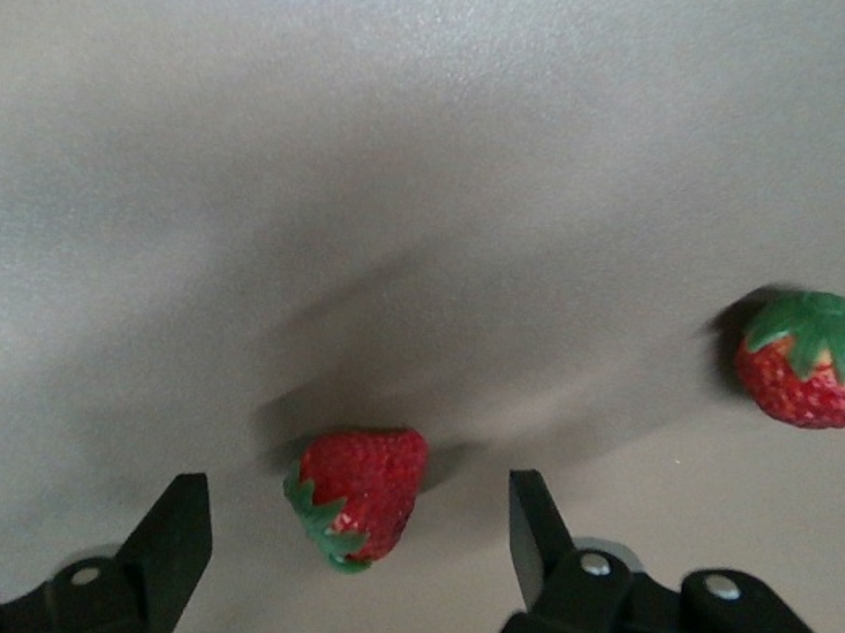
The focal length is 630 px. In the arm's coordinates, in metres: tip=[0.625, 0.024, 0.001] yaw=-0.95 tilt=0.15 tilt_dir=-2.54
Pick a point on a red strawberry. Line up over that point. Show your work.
Red strawberry: at (352, 488)
Spot straight below the gripper: (359, 491)
Offset right in the picture ≈ 0.000 m
Offset up in the picture ≈ 0.011 m
Picture right, in the arm's axes = (cos(yaw), sin(yaw)) = (cos(-0.95), sin(-0.95)) = (0.582, -0.813)
Picture up, in the arm's axes = (-sin(yaw), cos(yaw)) = (0.813, 0.582)
Move = offset right · picture right + offset up · picture up = 0.000 · (0.582, -0.813) + 0.011 · (0.813, 0.582) = (0.009, 0.006) m
New position = tip + move = (0.625, 0.024) + (0.009, 0.006) = (0.634, 0.030) m
Length of the move = √(0.009² + 0.006²) = 0.011 m
Lined up before the move (within 0.02 m)? 0.011 < 0.02, so yes
